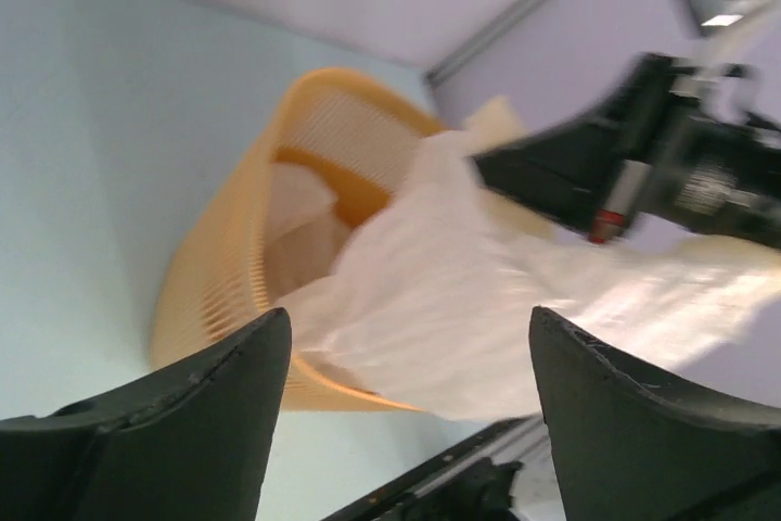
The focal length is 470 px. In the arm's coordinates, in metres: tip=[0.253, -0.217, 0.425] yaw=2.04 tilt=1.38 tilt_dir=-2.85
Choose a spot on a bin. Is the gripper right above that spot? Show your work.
Bin: at (218, 272)
Going straight down, the gripper lands at: (114, 422)
Offset right in the picture ≈ 0.000 m
Offset up in the picture ≈ 0.079 m
Picture right, in the arm's axes = (cos(yaw), sin(yaw)) = (cos(2.04), sin(2.04)) = (-0.452, 0.892)
Picture up, in the arm's axes = (-sin(yaw), cos(yaw)) = (-0.892, -0.452)
Move = offset right * picture right + offset up * picture up = 0.000 * (-0.452, 0.892) + 0.079 * (-0.892, -0.452) = (-0.070, -0.036) m
New position = tip + move = (0.253, -0.217) + (-0.070, -0.036) = (0.183, -0.253) m
Distance to move = sqrt((-0.070)^2 + (-0.036)^2) = 0.079 m
Lined up (within 0.02 m)? 0.079 >= 0.02, so no
